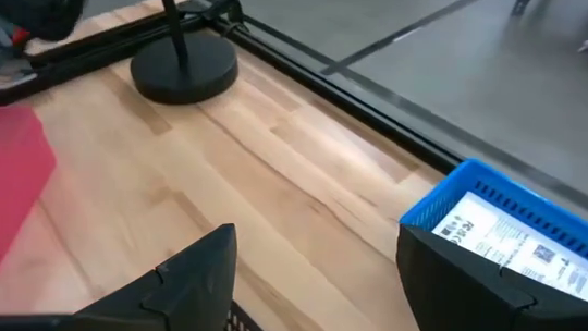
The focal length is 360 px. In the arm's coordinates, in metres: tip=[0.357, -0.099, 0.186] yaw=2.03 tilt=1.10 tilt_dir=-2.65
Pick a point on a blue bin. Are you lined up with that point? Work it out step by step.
Blue bin: at (474, 178)
Spot straight below the gripper: below the picture
Error right in the picture: about 0.154 m
Error up in the picture: about 0.170 m
Picture right, in the arm's axes = (cos(yaw), sin(yaw)) = (cos(2.03), sin(2.03)) = (-0.443, 0.896)
Picture up, in the arm's axes = (-sin(yaw), cos(yaw)) = (-0.896, -0.443)
Move = error right * picture right + error up * picture up = 0.154 * (-0.443, 0.896) + 0.170 * (-0.896, -0.443) = (-0.221, 0.063) m
Goal = tip + move = (0.357, -0.099) + (-0.221, 0.063) = (0.136, -0.036) m
Distance to move = sqrt((-0.221)^2 + 0.063^2) = 0.230 m
Lined up (within 0.02 m)? 0.230 >= 0.02, so no
